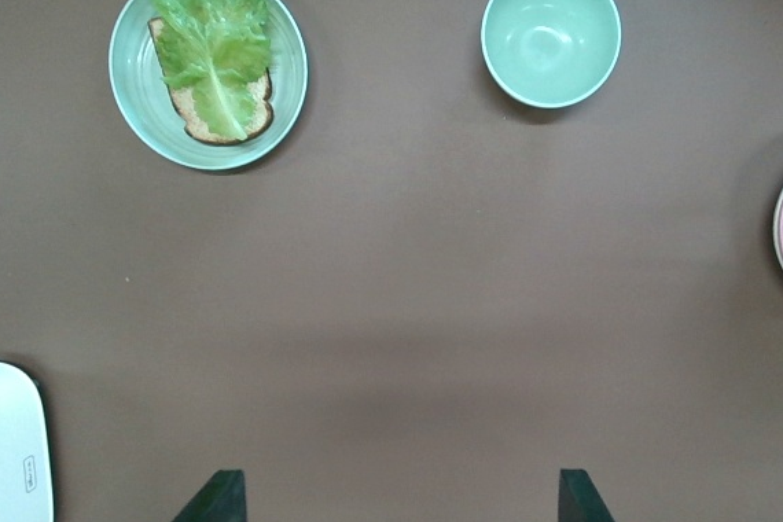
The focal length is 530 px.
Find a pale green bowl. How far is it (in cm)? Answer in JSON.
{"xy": [550, 24], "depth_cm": 54.1}
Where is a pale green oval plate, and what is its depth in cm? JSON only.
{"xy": [135, 69], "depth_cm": 54.4}
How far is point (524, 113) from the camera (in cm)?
56.3
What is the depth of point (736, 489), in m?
0.616
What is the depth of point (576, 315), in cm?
58.9
